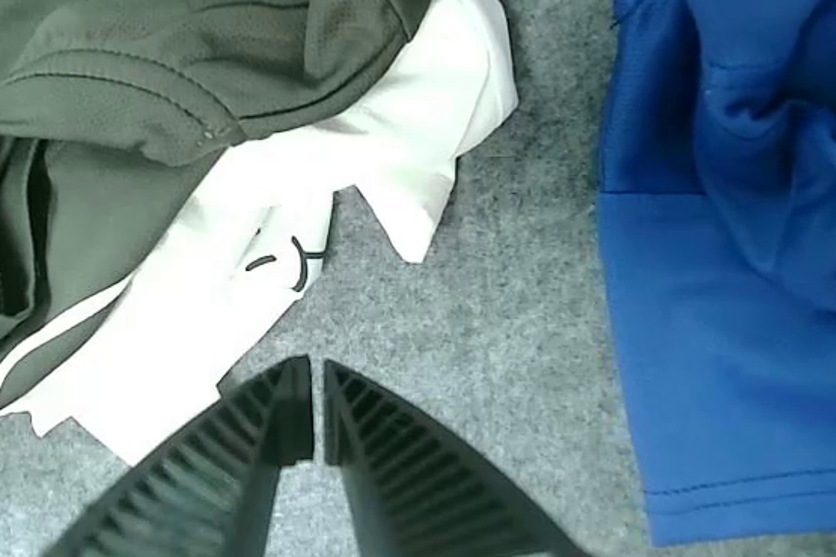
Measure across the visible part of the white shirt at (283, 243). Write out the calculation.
True size ~ 18.1 cm
Edge pixels: (86, 429), (507, 33)
Size in pixels = sqrt((507 - 86)**2 + (429 - 33)**2) = 578 px
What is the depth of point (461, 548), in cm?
8.4
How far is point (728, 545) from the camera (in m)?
0.200
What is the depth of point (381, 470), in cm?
10.2
